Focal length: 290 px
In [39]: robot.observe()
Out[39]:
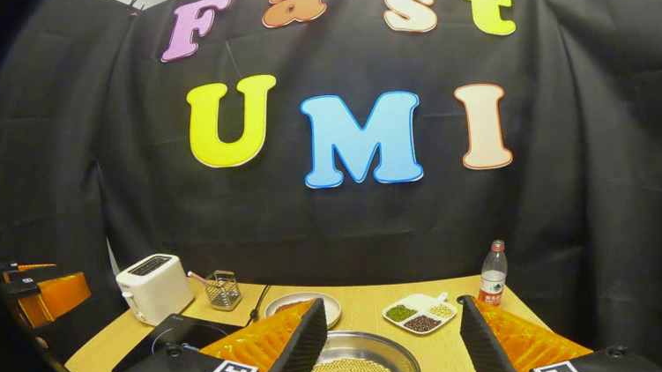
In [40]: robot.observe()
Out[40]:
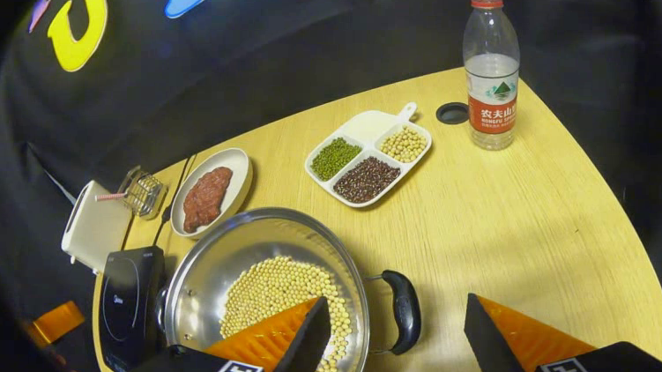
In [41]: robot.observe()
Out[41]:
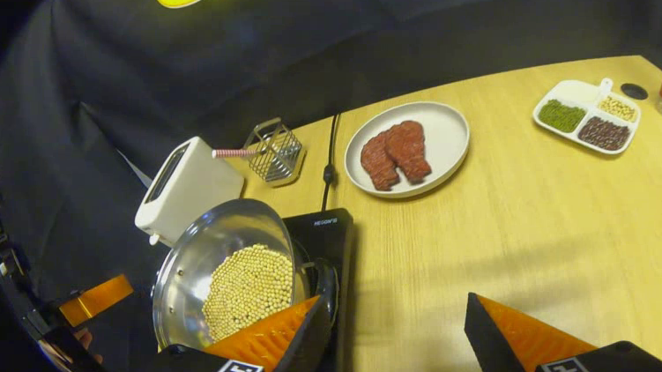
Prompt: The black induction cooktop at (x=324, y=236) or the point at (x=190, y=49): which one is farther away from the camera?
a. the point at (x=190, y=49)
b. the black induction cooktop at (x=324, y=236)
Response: a

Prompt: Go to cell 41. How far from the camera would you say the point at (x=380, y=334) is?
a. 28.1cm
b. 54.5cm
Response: a

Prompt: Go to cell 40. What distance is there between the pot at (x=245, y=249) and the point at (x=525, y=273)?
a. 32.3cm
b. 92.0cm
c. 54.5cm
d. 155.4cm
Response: a

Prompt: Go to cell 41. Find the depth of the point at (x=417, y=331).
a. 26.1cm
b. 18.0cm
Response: a

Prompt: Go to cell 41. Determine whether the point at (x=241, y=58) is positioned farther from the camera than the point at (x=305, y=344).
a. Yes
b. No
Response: a

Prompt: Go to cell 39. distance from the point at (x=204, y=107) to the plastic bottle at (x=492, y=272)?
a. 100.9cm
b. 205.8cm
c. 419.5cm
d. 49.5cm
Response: a

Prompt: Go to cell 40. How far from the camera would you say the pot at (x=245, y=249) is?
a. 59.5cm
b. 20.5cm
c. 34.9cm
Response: c

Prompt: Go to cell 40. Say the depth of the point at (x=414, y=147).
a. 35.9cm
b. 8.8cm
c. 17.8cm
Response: a

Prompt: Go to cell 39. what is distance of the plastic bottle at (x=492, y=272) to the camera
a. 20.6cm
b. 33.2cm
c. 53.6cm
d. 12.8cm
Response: c

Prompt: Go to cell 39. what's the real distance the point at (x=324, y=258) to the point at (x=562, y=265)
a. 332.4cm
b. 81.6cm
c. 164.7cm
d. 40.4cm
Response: b

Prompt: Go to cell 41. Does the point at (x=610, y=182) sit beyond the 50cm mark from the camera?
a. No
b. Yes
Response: a

